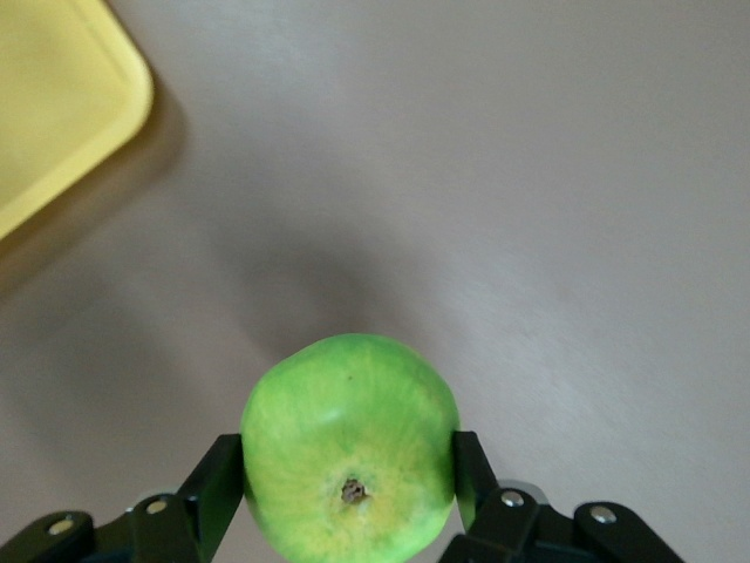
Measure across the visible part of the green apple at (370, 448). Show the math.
Actual span ≈ 6.5 cm
Opposite edges: (243, 448), (450, 448)
Span in pixels = 450 − 243 = 207 px
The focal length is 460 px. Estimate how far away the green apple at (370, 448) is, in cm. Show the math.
Distance from the camera = focal length × actual span / span in pixels = 460 × 6.5 / 207 = 14.4 cm
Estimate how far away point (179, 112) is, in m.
0.303
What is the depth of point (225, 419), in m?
0.302
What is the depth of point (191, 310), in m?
0.303
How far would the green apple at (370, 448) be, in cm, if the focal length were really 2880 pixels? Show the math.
Distance from the camera = focal length × actual span / span in pixels = 2880 × 6.5 / 207 = 90.4 cm
